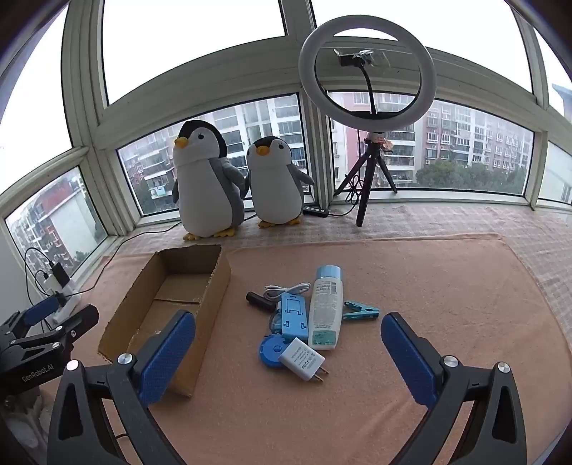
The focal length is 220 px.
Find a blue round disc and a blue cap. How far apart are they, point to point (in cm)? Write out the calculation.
Blue round disc: pixel (272, 344), depth ≈ 27.7 cm
Blue cap: pixel (328, 270), depth ≈ 35.5 cm
Offset in the image plane ≈ 12.7 cm
Depth offset = 35.5 − 27.7 = 7.8 cm
Straight-line distance = √(offset in the image plane² + depth offset²) = √(12.7² + 7.8²) = 14.9 cm
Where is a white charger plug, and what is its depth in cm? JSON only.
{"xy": [299, 357], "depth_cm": 24.0}
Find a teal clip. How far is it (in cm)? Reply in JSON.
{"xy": [360, 312], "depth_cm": 29.7}
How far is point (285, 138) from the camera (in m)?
0.533
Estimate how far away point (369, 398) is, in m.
0.205
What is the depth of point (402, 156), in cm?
53.9
